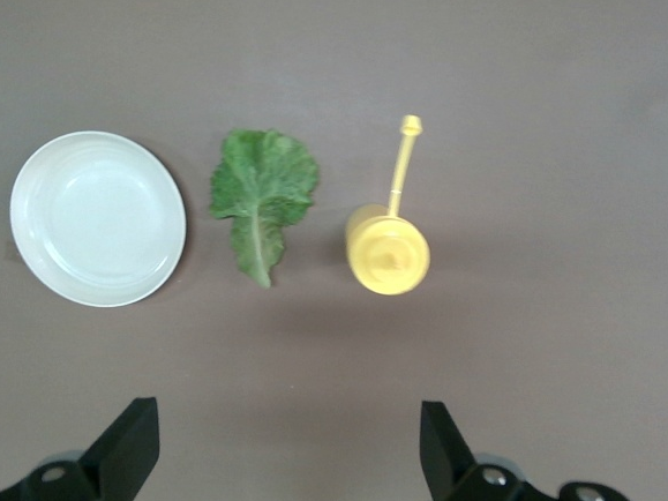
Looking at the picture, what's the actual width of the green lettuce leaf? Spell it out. Eleven centimetres.
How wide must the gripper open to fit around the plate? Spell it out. Twenty centimetres.
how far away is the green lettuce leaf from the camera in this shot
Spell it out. Forty-nine centimetres.
